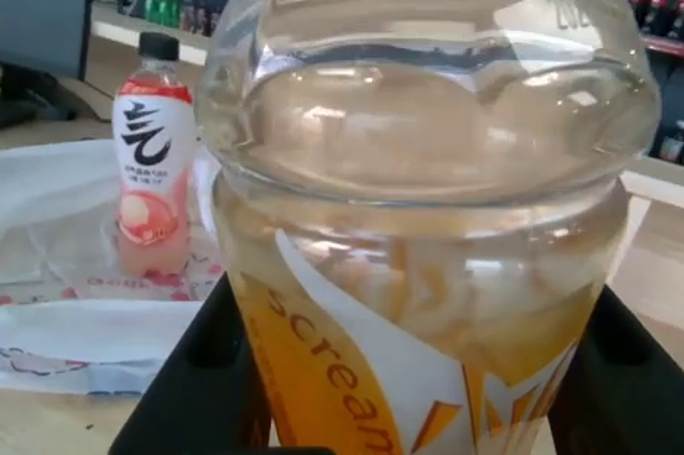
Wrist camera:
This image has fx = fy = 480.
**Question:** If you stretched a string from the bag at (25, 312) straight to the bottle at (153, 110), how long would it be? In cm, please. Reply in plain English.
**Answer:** The vector from the bag at (25, 312) to the bottle at (153, 110) has a length of 17.4 centimeters.

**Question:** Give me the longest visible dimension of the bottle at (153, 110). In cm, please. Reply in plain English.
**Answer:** The actual length of the bottle at (153, 110) is close to 20.3 centimeters.

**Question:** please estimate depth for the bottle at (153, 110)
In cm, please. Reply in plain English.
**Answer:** The depth of the bottle at (153, 110) is 37.5 centimeters.

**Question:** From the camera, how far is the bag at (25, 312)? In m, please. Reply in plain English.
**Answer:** The estimated depth of the bag at (25, 312) from the camera is 0.288 meters.

